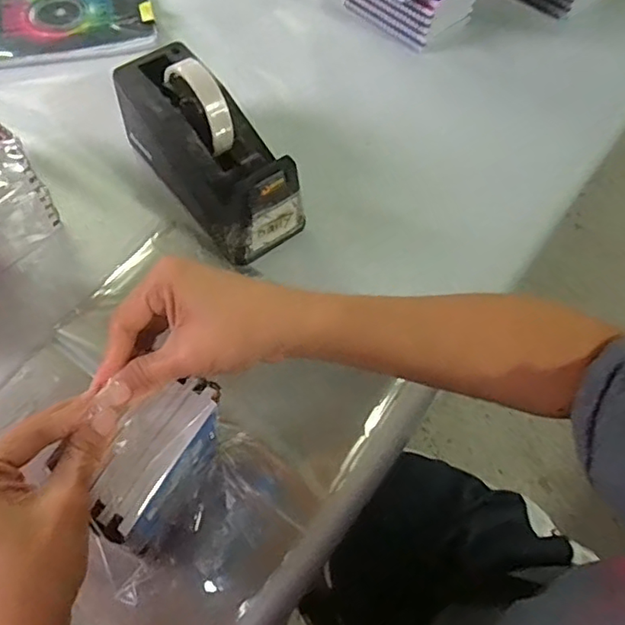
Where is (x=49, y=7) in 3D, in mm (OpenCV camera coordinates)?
(-317, -369, 652)

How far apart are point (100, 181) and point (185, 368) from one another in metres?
0.33

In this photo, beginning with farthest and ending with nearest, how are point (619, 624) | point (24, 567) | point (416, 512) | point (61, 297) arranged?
point (416, 512) > point (61, 297) > point (619, 624) > point (24, 567)

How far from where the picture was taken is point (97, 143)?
1.854 feet

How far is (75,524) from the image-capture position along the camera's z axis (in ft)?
0.83

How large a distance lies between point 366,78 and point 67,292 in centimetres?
40.4

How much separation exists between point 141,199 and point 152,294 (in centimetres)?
27.4

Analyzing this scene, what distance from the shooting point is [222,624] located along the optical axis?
394 millimetres

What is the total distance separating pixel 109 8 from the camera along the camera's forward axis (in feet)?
2.17

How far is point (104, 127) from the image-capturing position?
0.57 meters

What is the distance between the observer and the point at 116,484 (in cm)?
28.9

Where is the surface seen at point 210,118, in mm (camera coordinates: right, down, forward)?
(-86, -163, 468)

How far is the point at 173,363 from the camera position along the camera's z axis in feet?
0.98

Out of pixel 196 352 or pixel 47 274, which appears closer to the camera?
pixel 196 352

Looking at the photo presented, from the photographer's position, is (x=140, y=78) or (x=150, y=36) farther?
(x=150, y=36)

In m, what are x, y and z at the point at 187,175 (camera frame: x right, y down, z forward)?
(-0.112, -0.122, 0.495)

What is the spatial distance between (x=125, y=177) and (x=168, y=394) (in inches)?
12.30

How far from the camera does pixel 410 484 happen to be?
0.63 m

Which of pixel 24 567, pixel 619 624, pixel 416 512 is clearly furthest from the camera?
pixel 416 512

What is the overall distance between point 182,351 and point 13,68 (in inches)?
20.14

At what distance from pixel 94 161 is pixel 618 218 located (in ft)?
4.78

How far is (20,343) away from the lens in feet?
1.50

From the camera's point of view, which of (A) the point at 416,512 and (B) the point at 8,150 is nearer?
(B) the point at 8,150
